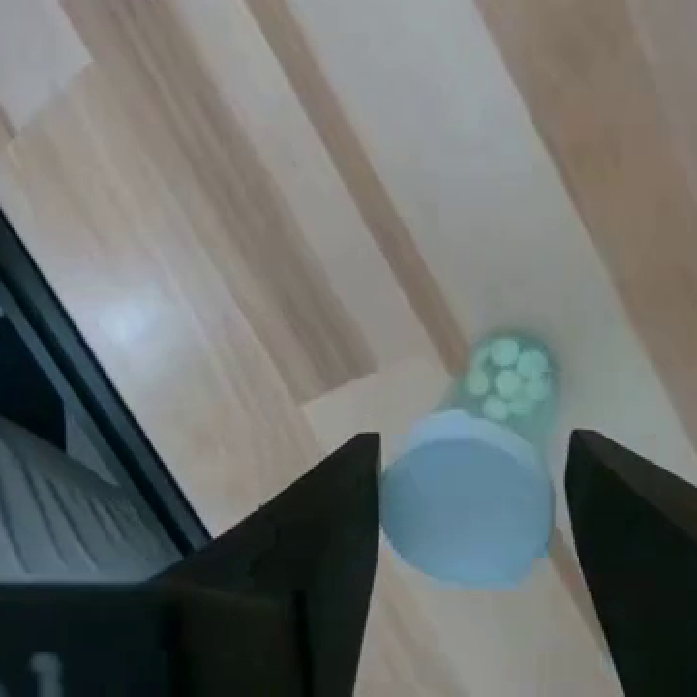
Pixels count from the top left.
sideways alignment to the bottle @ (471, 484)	left by 0.2 centimeters
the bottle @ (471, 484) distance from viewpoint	9.4 centimeters
